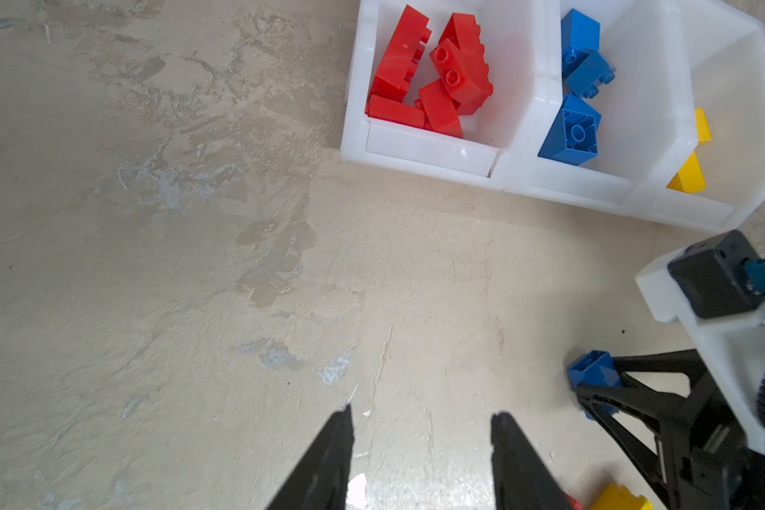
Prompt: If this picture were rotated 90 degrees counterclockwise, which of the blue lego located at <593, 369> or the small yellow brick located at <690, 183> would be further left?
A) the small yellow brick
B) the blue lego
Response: A)

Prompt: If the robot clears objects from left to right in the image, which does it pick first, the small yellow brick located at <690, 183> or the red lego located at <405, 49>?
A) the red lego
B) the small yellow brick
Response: A)

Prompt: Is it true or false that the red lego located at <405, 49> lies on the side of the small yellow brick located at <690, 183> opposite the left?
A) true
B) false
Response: B)

